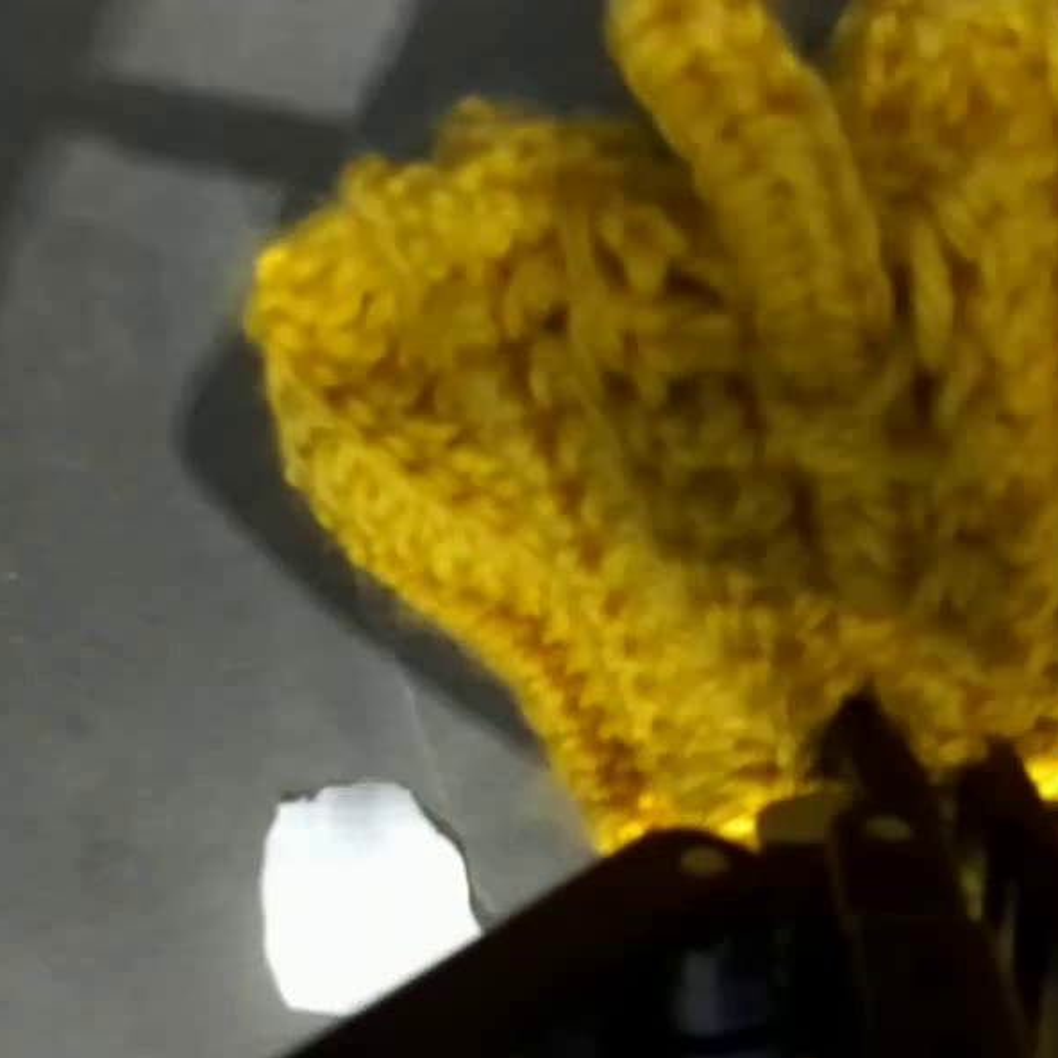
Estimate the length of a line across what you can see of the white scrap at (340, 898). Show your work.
True span ~ 3.5 cm
Opposite edges: (264, 924), (464, 858)
Span in the image = sqrt((464 - 264)**2 + (924 - 858)**2) = 211 px
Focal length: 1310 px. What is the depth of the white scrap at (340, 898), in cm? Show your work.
Distance = focal length * true span / span in the image = 1310 * 3.5 / 211 = 21.7 cm
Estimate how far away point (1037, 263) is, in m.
0.143
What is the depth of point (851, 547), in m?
0.149
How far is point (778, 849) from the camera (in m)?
0.132
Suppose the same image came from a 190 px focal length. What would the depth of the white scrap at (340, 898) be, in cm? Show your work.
Distance = focal length * true span / span in the image = 190 * 3.5 / 211 = 3.2 cm
